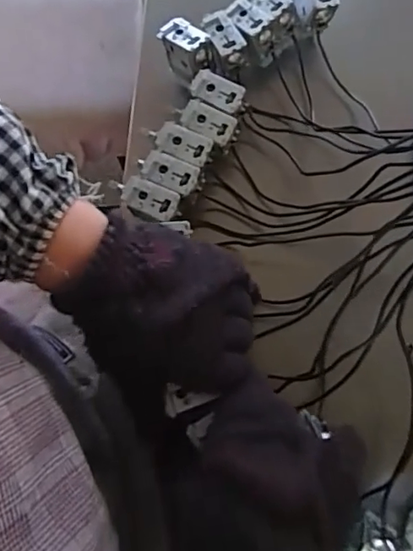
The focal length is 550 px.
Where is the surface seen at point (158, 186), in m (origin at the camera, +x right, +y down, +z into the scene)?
(-0.033, -0.064, 0.380)

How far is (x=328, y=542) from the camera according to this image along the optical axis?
1.024 ft

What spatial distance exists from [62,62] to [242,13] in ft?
1.380

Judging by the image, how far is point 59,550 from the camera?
0.844 feet

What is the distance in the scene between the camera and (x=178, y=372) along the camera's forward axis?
1.115 ft

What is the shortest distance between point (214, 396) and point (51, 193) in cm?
15.7

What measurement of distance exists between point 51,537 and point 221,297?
0.475 ft

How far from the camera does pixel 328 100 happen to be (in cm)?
46.0

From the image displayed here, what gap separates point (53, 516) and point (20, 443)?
0.117 feet

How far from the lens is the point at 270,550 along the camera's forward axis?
30.4cm

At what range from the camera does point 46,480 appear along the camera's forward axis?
0.277m

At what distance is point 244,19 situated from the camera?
1.338 feet

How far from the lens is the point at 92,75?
29.23 inches

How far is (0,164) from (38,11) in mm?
595

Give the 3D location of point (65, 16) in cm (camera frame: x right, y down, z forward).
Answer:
(-20.8, -38.3, 76.7)

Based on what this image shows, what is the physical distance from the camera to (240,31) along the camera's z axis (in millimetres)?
406

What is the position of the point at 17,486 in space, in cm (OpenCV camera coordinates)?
(-8.0, 8.7, 25.2)

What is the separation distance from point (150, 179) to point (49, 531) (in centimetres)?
21.7
